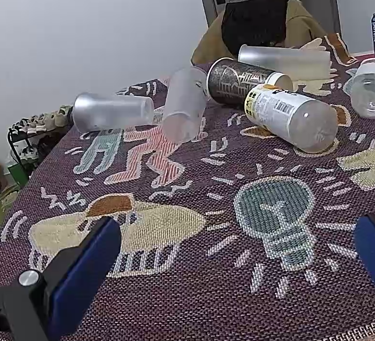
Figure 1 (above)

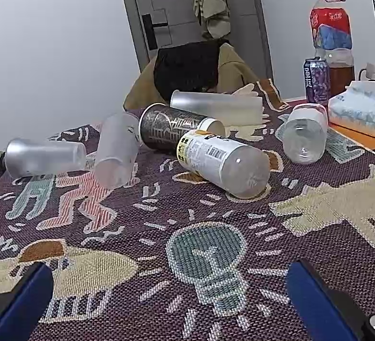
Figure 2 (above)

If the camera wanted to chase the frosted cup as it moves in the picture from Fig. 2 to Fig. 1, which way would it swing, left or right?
right
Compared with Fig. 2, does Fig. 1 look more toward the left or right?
left
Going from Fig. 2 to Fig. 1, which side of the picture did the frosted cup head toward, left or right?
right
